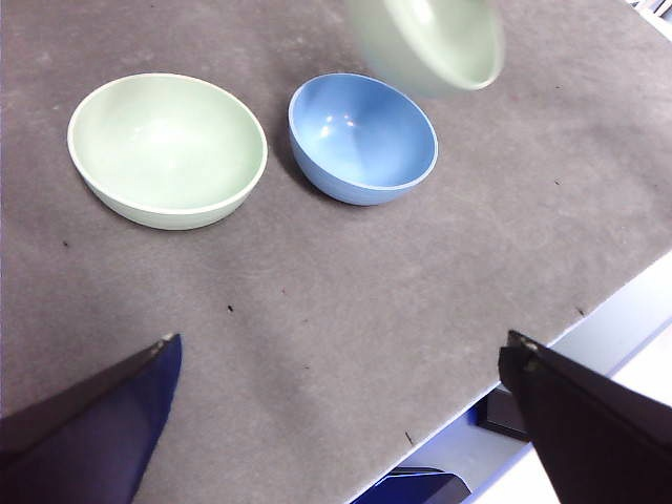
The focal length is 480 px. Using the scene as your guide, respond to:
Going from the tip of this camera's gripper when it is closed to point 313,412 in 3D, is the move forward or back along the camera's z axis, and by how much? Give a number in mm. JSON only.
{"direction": "forward", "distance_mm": 200}

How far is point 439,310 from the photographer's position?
0.41 meters

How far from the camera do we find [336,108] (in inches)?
18.21

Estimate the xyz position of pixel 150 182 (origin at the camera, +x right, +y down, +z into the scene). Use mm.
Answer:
(-156, -57, 386)

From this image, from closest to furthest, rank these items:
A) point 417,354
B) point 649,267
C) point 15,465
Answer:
point 15,465 < point 417,354 < point 649,267

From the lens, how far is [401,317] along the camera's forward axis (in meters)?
0.39

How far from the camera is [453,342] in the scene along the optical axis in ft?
1.30

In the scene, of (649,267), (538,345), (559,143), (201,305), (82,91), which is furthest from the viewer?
(559,143)

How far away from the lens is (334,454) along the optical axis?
32.2 cm

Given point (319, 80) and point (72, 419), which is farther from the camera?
point (319, 80)

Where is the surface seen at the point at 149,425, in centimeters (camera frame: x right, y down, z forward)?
(-4.4, 3.9, 10.9)

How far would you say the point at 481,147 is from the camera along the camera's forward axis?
542mm

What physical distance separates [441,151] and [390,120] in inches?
3.27

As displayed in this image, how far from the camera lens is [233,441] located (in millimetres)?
308

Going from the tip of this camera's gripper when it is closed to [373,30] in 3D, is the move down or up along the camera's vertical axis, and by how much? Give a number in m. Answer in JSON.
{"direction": "up", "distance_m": 0.185}

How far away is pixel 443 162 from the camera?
0.51 m

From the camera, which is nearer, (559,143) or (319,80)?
(319,80)

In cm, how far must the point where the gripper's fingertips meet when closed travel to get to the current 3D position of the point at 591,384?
6.1

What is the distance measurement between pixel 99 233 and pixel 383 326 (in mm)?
228

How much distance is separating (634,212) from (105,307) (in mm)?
559

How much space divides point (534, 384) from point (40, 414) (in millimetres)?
102

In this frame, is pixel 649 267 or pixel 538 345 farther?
pixel 649 267

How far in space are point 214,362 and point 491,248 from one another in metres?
0.28

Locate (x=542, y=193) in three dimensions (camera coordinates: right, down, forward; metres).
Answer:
(0.219, -0.065, 0.529)

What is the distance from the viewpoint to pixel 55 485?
0.08 meters

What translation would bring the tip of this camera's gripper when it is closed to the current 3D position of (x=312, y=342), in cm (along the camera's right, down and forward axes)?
(-2.4, 4.1, 22.6)

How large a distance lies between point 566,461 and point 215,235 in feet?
1.07
